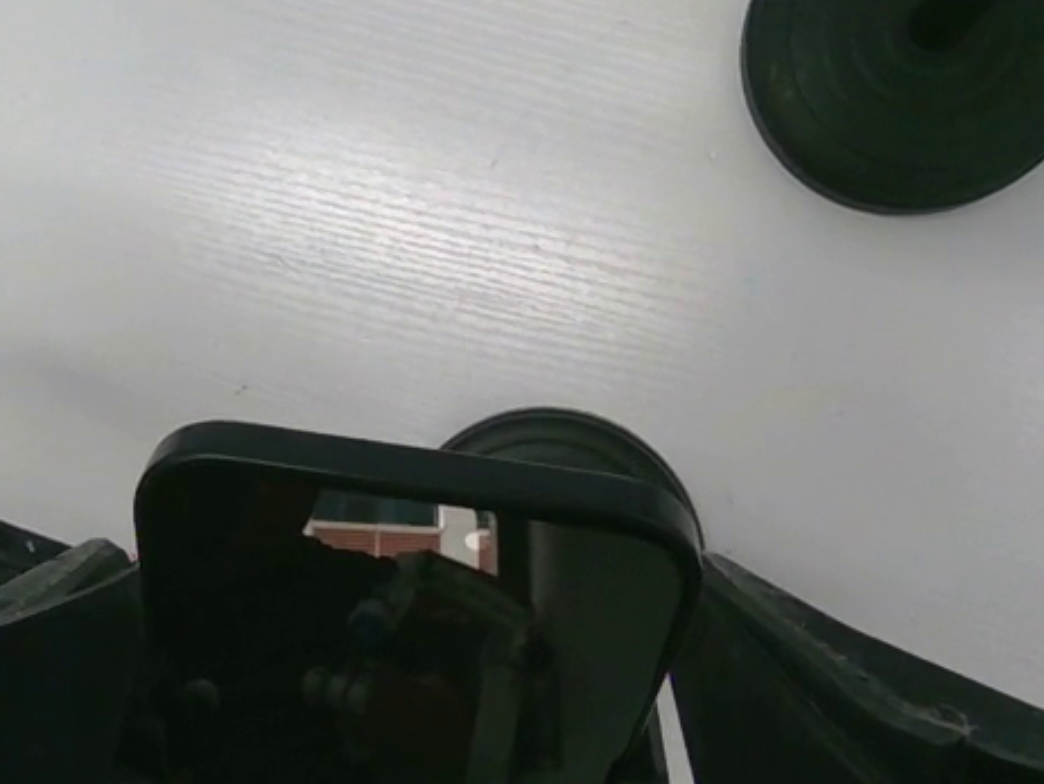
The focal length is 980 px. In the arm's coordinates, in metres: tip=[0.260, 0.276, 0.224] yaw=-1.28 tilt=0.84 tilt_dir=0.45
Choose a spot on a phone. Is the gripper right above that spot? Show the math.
Phone: pixel (419, 604)
Where the gripper would land: (398, 555)
Offset right in the image ≈ 0.006 m
Offset up in the image ≈ -0.003 m
Image right, in the arm's axes = (cos(yaw), sin(yaw)) = (cos(-1.28), sin(-1.28)) = (0.287, -0.958)
Image up, in the arm's axes = (-sin(yaw), cos(yaw)) = (0.958, 0.287)
Move = offset right × image right + offset up × image up = 0.006 × (0.287, -0.958) + (-0.003) × (0.958, 0.287) = (-0.001, -0.007) m
New position = tip + move = (0.260, 0.276) + (-0.001, -0.007) = (0.259, 0.269) m
Length of the move = √((-0.001)² + (-0.007)²) = 0.007 m
Lined up (within 0.02 m)? 0.007 < 0.02, so yes
